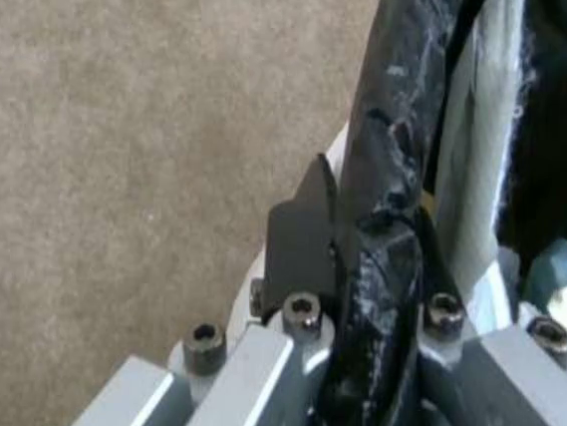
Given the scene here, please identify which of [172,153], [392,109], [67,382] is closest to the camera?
[392,109]

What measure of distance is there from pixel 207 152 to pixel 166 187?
5.3 centimetres

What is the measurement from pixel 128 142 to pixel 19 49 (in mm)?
147

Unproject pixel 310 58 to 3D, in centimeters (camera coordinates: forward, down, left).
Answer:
(59.8, -14.3, -3.4)

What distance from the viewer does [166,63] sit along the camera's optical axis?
0.556m

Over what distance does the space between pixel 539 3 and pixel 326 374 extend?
12.8 cm

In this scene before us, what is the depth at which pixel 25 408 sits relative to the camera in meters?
0.409

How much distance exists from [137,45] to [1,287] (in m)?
0.241

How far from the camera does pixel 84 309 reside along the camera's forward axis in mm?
445

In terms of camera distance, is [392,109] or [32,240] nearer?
[392,109]

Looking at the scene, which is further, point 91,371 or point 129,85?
point 129,85

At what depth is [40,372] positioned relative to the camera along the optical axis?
0.421 m

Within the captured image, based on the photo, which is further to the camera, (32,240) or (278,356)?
(32,240)

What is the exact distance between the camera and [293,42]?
601 mm

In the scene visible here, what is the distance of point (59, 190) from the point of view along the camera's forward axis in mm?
481

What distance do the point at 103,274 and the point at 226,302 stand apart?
11.6cm

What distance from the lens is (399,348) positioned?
9.8cm

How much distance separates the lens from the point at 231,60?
0.575 meters

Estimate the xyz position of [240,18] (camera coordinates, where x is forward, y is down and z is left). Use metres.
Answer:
(0.600, -0.180, 0.052)

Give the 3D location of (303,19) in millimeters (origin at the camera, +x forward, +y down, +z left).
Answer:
(618, -185, -26)

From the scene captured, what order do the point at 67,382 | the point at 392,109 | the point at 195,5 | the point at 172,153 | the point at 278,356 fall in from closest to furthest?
the point at 278,356 → the point at 392,109 → the point at 67,382 → the point at 172,153 → the point at 195,5

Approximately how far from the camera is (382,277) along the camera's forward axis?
100mm

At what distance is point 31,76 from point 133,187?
0.487 ft
